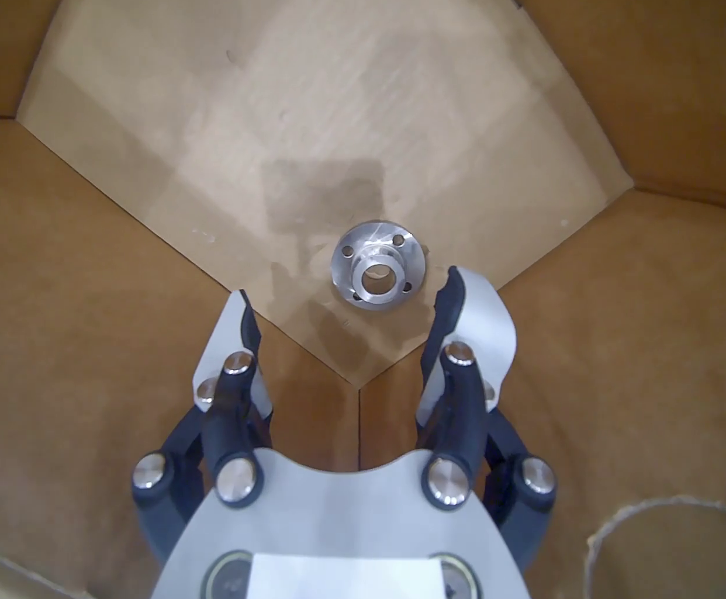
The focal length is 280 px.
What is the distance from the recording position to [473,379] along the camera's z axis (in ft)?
0.262

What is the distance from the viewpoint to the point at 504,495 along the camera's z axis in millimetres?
71

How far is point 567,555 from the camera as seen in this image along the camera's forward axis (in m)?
0.080

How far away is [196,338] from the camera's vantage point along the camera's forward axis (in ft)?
0.479

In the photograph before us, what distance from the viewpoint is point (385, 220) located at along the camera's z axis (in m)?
0.160

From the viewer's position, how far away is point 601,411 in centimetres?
9.8

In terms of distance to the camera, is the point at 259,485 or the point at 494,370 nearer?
the point at 259,485

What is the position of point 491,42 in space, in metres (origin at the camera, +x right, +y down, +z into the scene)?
(0.060, -0.119, 0.119)

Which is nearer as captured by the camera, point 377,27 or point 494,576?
point 494,576

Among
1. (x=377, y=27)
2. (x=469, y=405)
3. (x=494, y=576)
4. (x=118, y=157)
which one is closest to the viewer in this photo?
(x=494, y=576)

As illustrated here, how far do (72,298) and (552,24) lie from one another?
24.0 centimetres

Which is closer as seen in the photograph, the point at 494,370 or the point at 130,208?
the point at 494,370

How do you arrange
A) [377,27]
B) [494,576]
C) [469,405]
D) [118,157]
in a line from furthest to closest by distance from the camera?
[118,157] > [377,27] > [469,405] > [494,576]

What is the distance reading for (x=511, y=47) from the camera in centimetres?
12.0

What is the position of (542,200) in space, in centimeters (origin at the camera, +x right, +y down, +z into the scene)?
(9.9, -5.4, 15.2)

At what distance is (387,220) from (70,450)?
0.164 meters

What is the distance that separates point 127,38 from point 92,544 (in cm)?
21.2

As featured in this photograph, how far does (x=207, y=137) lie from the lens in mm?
141

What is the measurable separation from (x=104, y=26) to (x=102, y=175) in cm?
7.8

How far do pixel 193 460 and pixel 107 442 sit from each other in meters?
0.046

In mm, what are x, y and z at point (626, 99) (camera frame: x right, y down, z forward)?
(113, -86, 109)

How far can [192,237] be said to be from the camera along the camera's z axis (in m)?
0.168
